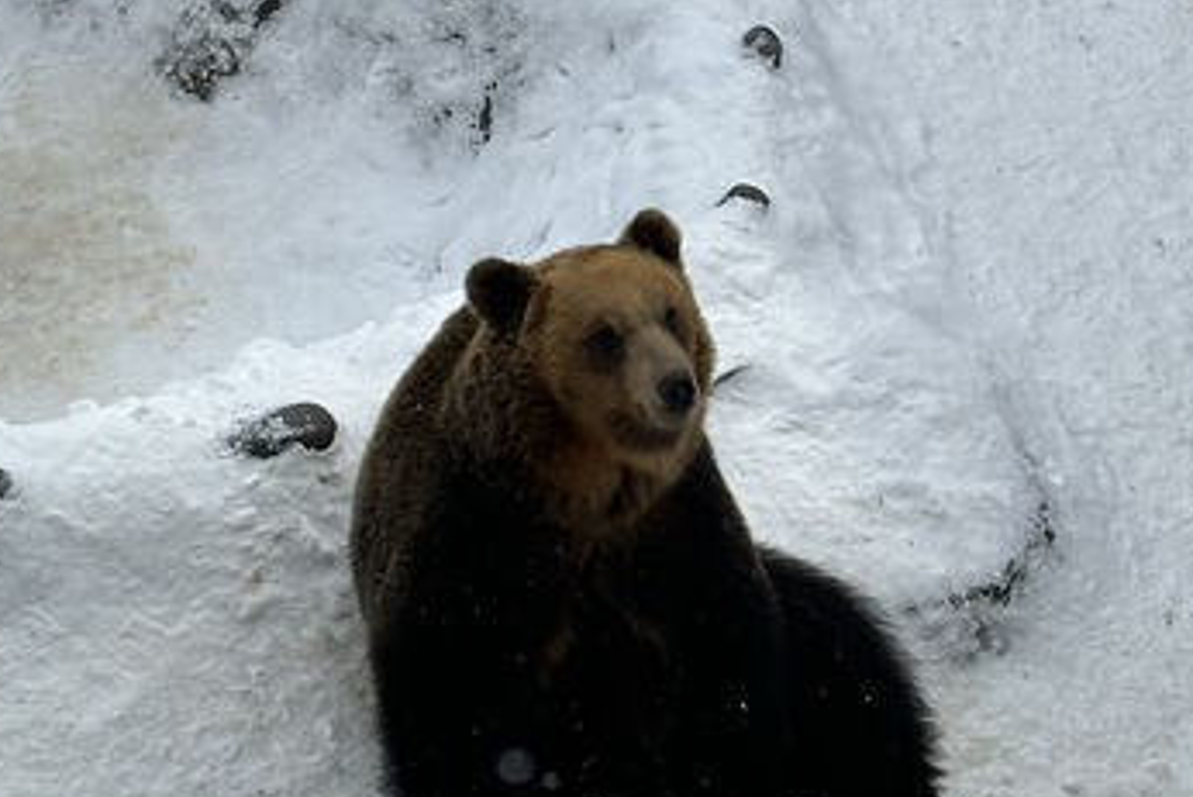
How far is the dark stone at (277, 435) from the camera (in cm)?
521.5
